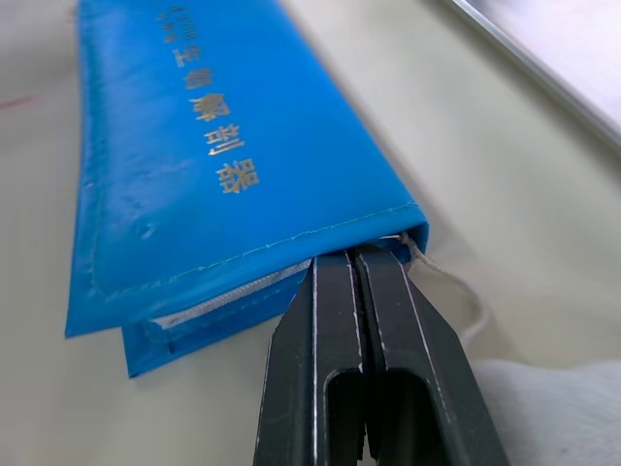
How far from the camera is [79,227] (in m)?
0.10

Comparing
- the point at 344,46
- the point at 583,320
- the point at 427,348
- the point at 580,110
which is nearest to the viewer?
the point at 427,348

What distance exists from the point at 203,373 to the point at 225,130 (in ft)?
0.24

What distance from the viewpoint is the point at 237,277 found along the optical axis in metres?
0.09

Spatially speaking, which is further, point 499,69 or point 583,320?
point 499,69

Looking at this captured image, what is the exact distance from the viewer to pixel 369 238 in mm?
90

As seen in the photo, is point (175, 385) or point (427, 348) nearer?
point (427, 348)

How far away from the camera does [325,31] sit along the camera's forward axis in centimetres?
17.6

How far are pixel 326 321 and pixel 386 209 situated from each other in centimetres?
4.2

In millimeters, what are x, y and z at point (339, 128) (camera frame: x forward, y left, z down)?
(119, -9, -31)

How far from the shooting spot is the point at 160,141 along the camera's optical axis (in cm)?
12.2

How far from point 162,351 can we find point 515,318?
0.296ft

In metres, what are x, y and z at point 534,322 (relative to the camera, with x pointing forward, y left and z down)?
(0.092, -0.055, 0.023)

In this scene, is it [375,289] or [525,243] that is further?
[525,243]

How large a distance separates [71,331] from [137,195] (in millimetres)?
41

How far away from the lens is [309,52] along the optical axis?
14.5 cm

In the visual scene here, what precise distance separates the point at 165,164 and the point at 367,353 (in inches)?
3.41

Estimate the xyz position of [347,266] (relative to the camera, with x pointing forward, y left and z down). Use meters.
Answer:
(0.082, -0.008, 0.008)

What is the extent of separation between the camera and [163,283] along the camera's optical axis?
0.299 feet

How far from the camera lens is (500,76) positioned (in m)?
0.14

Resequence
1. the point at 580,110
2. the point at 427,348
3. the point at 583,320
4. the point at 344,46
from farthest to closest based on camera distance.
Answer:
the point at 344,46 > the point at 580,110 > the point at 583,320 > the point at 427,348

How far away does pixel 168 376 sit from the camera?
9.7 cm

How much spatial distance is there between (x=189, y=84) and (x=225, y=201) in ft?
0.18
